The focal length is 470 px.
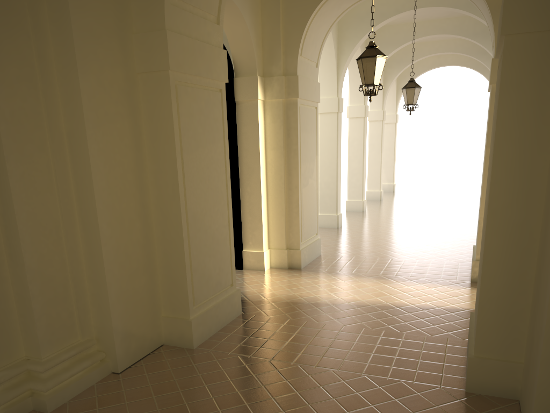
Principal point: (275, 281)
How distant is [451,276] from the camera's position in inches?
378

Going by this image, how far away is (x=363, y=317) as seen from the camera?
24.7 ft

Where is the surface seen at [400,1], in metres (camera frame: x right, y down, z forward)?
(3.47, -7.71, 12.96)

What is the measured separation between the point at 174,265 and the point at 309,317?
241cm

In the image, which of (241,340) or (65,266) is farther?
(241,340)

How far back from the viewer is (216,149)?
6751 mm

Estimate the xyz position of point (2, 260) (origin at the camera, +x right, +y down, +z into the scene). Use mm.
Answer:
(-2853, -227, 4933)

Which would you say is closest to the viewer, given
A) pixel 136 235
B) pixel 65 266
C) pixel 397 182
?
pixel 65 266

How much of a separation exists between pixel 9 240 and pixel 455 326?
19.5ft

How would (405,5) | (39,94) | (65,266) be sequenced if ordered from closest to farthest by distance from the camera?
(39,94) → (65,266) → (405,5)

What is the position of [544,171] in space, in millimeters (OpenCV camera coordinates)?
(2521, -1031, 4402)

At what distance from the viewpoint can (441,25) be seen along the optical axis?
52.6 ft

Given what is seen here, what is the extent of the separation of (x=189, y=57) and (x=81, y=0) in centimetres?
140

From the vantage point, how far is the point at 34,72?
4810 mm

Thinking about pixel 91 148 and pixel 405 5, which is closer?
pixel 91 148

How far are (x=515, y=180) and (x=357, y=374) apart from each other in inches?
107

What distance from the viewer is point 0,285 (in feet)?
16.2

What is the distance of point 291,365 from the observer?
5.96 meters

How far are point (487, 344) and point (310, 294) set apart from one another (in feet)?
13.2

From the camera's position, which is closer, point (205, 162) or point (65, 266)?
point (65, 266)

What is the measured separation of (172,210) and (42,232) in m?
1.61

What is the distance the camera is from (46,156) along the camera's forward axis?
5.02 meters

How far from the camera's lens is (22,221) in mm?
4824
